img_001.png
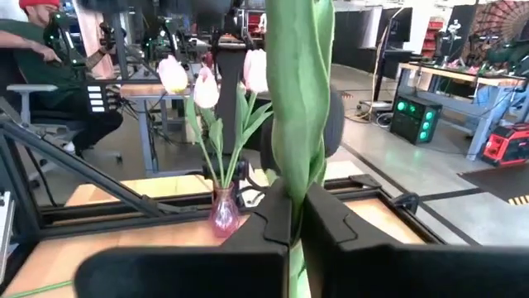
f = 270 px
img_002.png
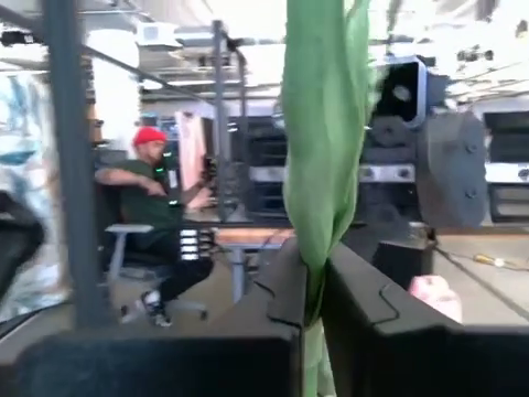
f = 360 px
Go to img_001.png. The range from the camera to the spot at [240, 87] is forty-one centimetres.
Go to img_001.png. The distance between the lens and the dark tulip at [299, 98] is eight centimetres.
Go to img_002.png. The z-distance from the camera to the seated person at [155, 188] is two hundred twenty-two centimetres.
